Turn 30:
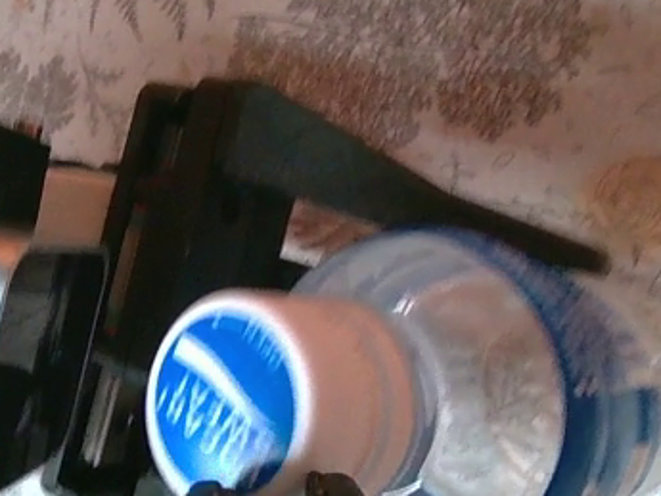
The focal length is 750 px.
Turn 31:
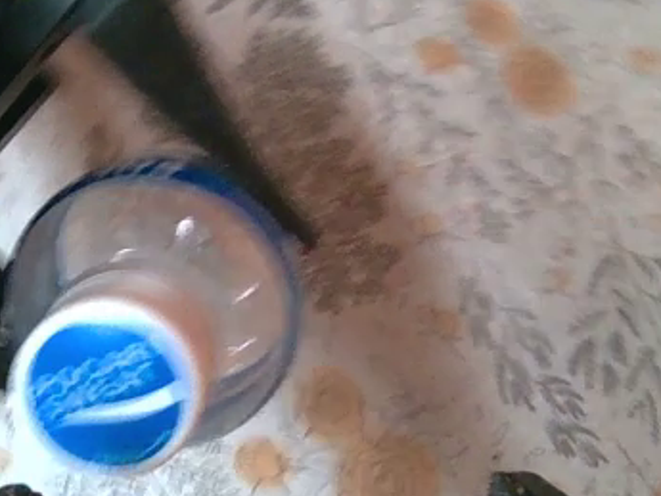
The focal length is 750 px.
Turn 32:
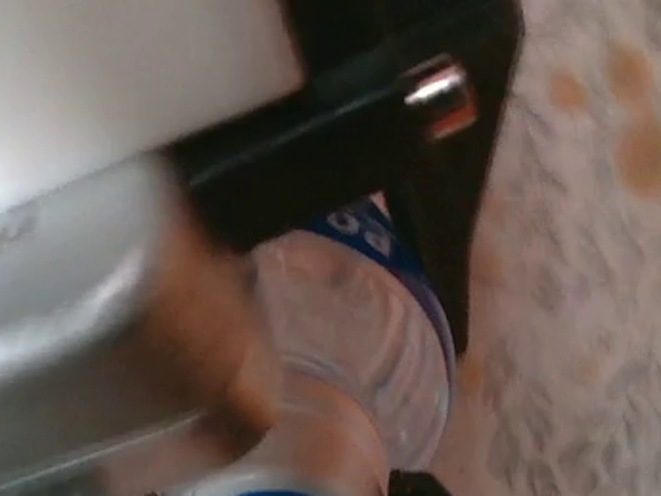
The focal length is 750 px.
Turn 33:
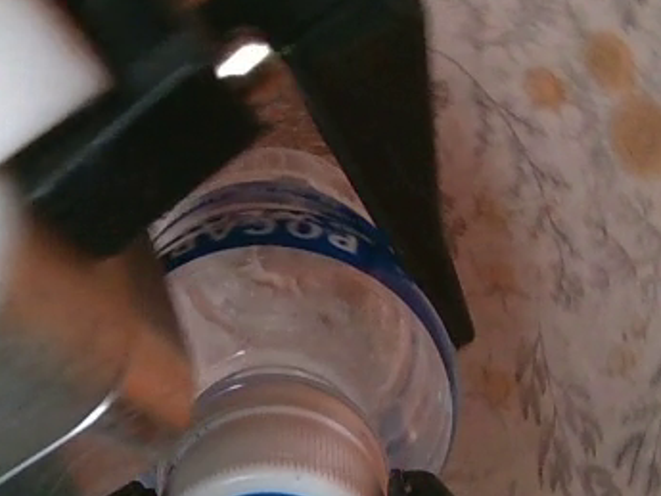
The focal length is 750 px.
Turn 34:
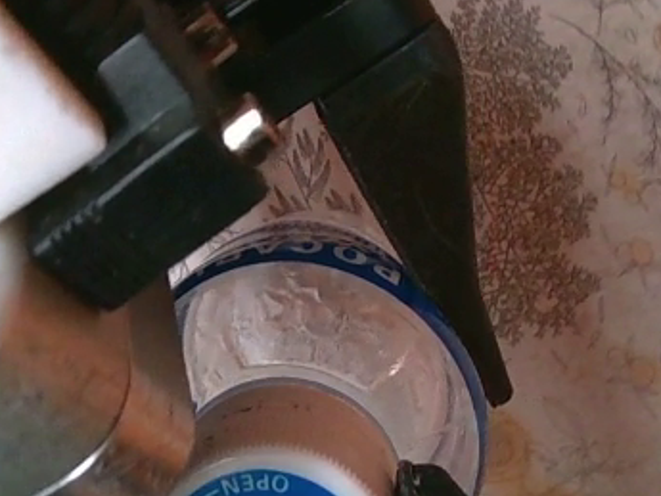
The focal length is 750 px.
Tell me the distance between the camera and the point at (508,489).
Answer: roughly 28.6 centimeters
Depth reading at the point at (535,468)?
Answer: roughly 28.9 centimeters
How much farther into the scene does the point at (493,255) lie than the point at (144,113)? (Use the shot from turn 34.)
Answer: roughly 25.0 centimeters
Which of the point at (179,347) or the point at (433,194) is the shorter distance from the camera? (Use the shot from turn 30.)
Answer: the point at (179,347)
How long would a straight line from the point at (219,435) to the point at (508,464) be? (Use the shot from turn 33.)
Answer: roughly 25.5 centimeters
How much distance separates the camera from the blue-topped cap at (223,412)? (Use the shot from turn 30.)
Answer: roughly 9.3 centimeters
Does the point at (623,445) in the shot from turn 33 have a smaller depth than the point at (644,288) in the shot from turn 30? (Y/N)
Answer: N
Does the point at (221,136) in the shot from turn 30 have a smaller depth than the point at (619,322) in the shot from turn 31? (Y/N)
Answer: Y
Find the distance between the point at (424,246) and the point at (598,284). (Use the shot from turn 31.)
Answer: roughly 9.1 centimeters
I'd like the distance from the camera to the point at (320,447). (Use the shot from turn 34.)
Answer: roughly 8.4 centimeters
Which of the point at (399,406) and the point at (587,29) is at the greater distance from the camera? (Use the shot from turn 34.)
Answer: the point at (587,29)
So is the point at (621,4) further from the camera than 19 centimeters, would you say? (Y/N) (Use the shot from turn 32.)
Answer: Y
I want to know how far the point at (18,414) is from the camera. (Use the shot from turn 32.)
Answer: roughly 4.4 centimeters
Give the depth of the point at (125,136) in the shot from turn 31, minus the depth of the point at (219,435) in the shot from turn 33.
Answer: 24.6 centimeters
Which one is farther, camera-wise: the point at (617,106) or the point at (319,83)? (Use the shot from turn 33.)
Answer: the point at (617,106)
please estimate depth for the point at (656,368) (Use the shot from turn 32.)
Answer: roughly 37.0 centimeters
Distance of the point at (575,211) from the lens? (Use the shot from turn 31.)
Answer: roughly 38.6 centimeters
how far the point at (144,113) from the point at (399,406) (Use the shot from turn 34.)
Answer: roughly 8.2 centimeters
